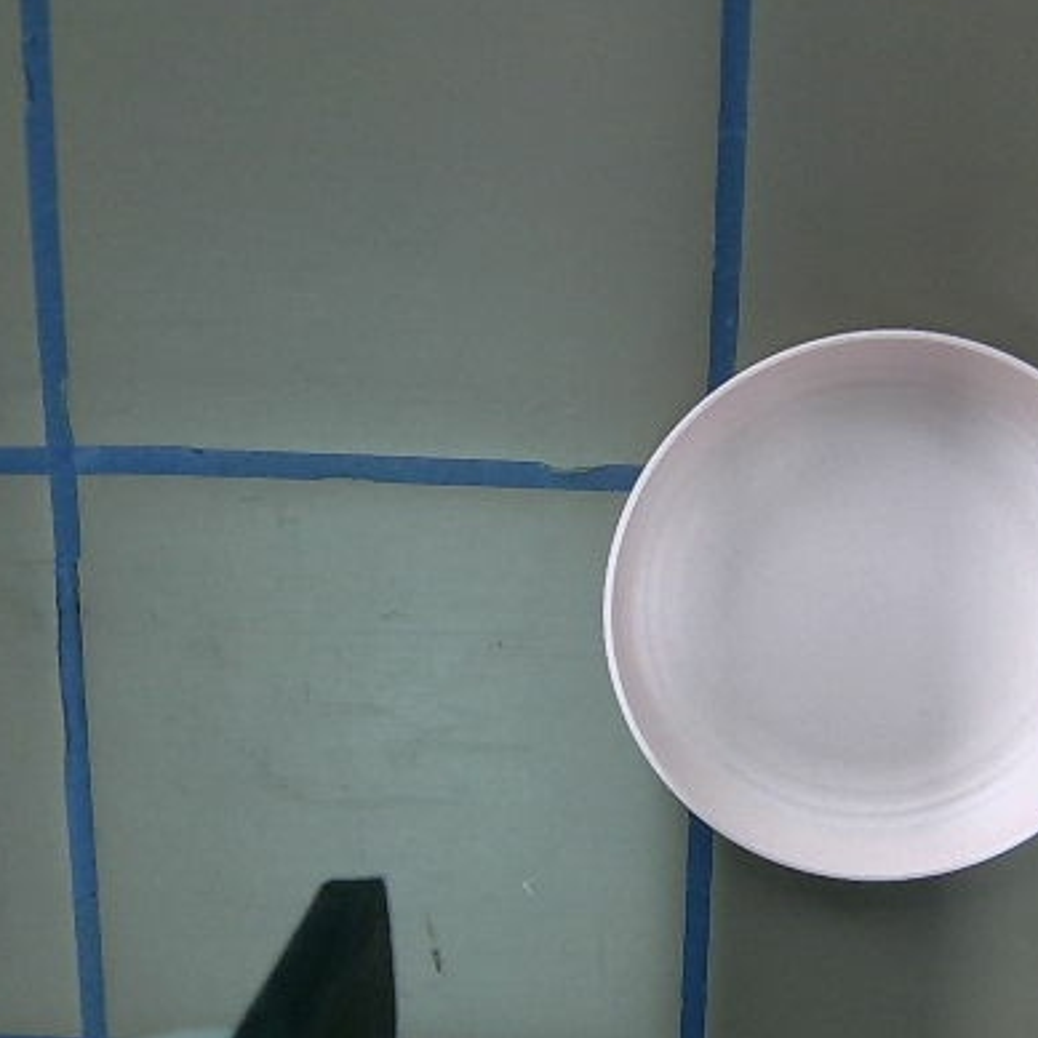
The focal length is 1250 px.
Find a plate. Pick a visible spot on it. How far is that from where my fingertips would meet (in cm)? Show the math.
Where the fingertips would meet: pixel (762, 911), depth ≈ 15.9 cm
Plate: pixel (884, 585), depth ≈ 45.4 cm
Ahead = object depth - fingertip depth = 45.4 - 15.9 = 29.5 cm
Right of the fingertips ≈ 6.5 cm
Down from the fingertips ≈ -4.7 cm
Straight-line distance = √(ahead² + right² + down²) = √(29.5² + 6.5² + (-4.7)²) = 30.6 cm
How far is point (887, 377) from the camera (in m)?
0.430
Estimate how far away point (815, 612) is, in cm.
45.5
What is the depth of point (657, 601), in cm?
44.5
